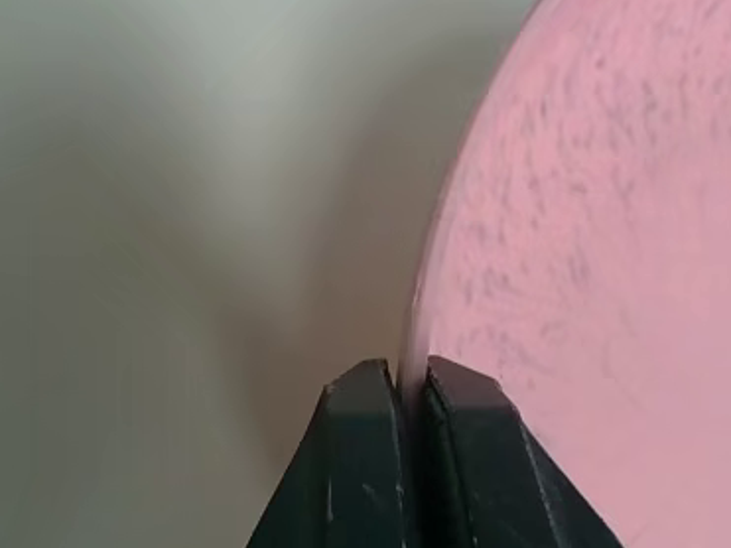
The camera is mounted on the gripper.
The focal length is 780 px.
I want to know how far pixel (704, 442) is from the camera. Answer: About 0.139 meters.
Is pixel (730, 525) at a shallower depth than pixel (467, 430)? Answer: No.
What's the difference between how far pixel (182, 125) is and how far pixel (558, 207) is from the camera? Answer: About 0.020 meters.
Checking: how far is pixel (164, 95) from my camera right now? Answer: About 0.150 meters.
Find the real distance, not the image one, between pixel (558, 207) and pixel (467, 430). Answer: About 0.065 meters.
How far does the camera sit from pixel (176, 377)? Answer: About 0.137 meters.
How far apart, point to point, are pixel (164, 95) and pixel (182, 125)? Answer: About 0.006 meters.
